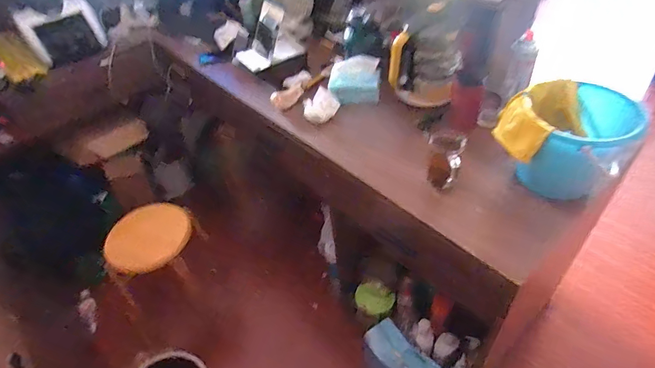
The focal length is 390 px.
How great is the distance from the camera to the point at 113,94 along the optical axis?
175.0cm

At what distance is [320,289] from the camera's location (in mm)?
1767

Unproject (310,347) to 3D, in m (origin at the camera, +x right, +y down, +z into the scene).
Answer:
(-0.070, 0.715, 1.709)

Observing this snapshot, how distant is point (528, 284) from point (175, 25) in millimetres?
1795

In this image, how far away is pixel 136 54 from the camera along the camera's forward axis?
1688 mm

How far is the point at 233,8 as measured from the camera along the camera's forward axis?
172.5 cm

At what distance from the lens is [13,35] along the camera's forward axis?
5.537ft

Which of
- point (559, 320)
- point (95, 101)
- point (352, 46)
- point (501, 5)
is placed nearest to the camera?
point (501, 5)

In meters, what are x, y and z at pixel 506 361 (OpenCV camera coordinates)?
(0.681, 0.675, 1.462)

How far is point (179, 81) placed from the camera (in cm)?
182.3

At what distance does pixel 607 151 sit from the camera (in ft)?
2.462

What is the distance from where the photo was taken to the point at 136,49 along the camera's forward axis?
65.77 inches

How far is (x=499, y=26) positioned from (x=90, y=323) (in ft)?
6.102

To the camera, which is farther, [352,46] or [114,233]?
[114,233]

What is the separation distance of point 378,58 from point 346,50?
0.378 feet

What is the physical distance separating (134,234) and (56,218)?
553 mm

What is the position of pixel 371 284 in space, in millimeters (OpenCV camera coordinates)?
(162, 371, 1441)

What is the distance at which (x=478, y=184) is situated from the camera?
0.958 m

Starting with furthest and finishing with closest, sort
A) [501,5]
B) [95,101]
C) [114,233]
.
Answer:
[95,101], [114,233], [501,5]

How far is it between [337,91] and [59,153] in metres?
1.290

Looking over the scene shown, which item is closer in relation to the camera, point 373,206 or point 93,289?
point 373,206

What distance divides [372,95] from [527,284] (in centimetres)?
89.2

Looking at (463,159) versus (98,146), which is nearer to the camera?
(463,159)
